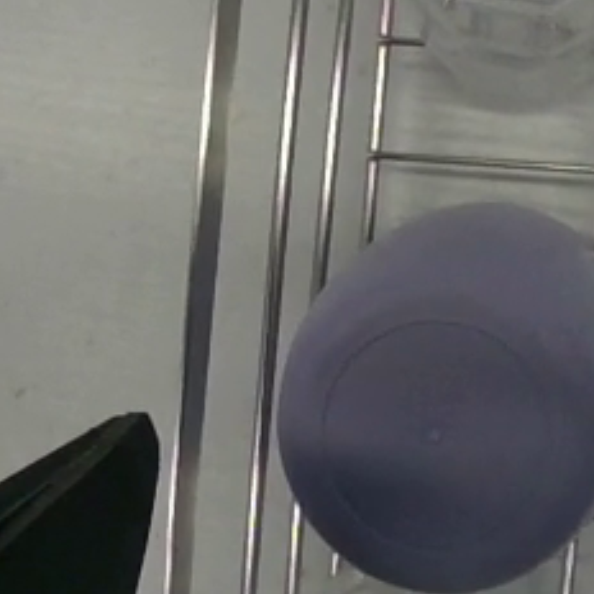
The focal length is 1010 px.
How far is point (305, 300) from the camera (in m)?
0.296
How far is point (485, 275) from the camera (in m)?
0.161
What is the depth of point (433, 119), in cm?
28.9
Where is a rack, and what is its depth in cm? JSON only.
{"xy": [357, 96], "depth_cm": 29.1}
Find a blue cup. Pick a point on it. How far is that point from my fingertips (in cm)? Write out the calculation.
Where the fingertips would meet: pixel (405, 419), depth ≈ 14.9 cm
Blue cup: pixel (459, 385), depth ≈ 15.8 cm
Ahead = object depth - fingertip depth = 15.8 - 14.9 = 0.9 cm
Right of the fingertips ≈ 0.8 cm
Down from the fingertips ≈ -0.4 cm
Straight-line distance = √(ahead² + right² + down²) = √(0.9² + 0.8² + (-0.4)²) = 1.3 cm
